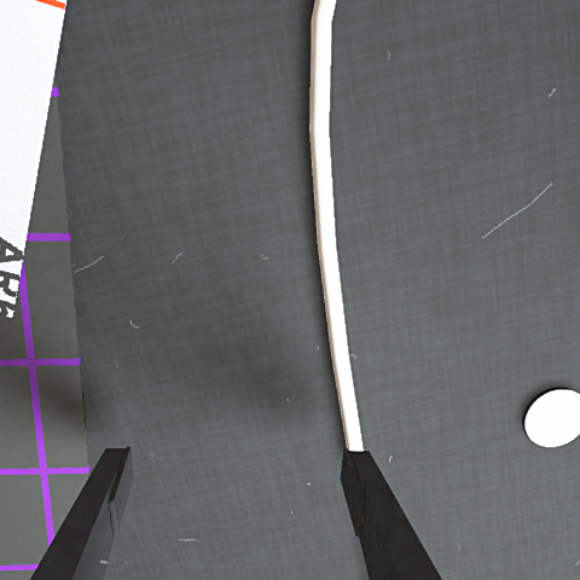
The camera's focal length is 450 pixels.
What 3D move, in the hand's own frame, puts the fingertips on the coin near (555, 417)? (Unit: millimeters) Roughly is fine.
Right by 116 mm / up by 2 mm / forward by 22 mm.

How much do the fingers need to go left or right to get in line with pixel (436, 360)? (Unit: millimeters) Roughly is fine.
Right by 70 mm.

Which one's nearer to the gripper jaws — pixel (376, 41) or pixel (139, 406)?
Pixel (139, 406).

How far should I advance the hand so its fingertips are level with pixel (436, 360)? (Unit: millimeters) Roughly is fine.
24 mm.

